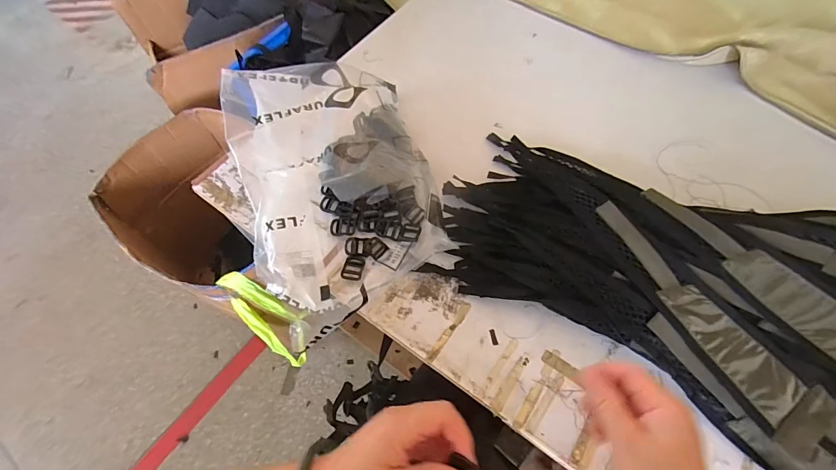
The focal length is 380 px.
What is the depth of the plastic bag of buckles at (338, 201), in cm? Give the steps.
Edges: (242, 70), (322, 337)
Real size: about 38.1 cm
Size in pixels = sqrt((322 - 242)^2 + (337 - 70)^2) = 279 px
Distance from the camera = focal length * real size / size in pixels = 380 * 38.1 / 279 = 51.9 cm
